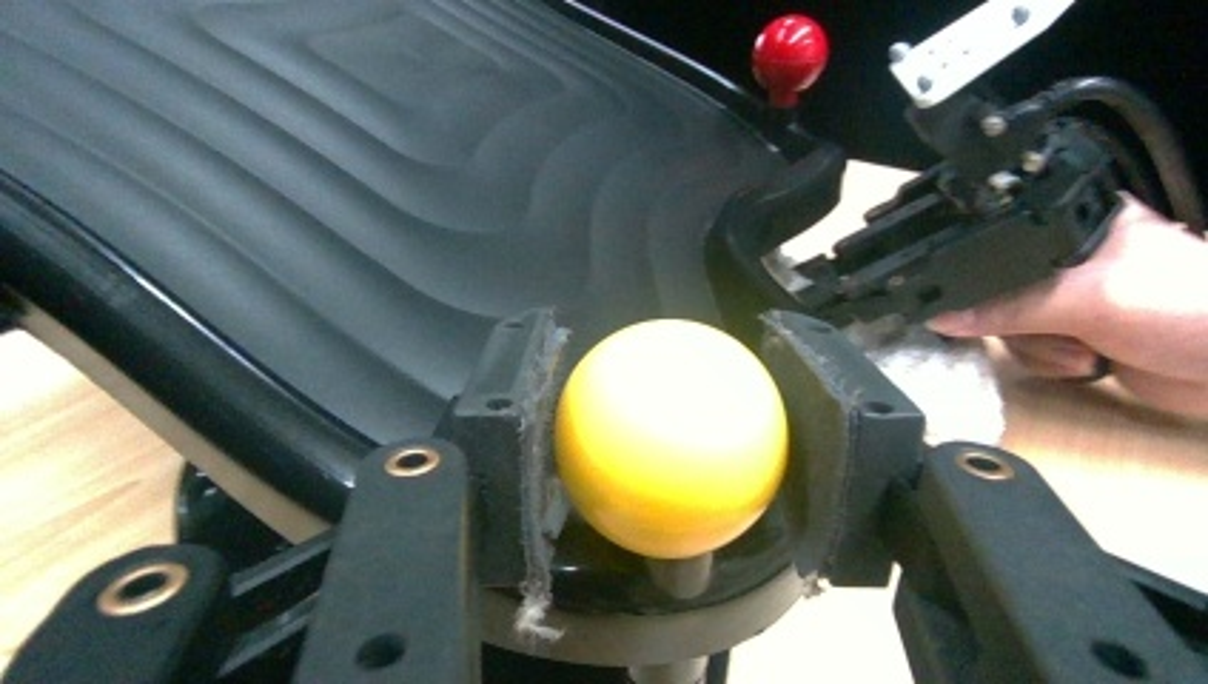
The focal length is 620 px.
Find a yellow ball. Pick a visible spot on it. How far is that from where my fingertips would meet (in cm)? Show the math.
Where the fingertips would meet: at (659, 354), depth: about 11.2 cm
Yellow ball: at (670, 434), depth: about 8.2 cm
Ahead = object depth - fingertip depth = 8.2 - 11.2 = -3.0 cm
Right of the fingertips: about -0.1 cm
Down from the fingertips: about 1.0 cm
Distance = sqrt(ahead^2 + right^2 + down^2) = sqrt((-3.0)^2 + (-0.1)^2 + 1.0^2) = 3.2 cm
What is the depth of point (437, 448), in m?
0.074
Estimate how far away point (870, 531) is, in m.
0.078
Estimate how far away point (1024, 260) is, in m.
0.221
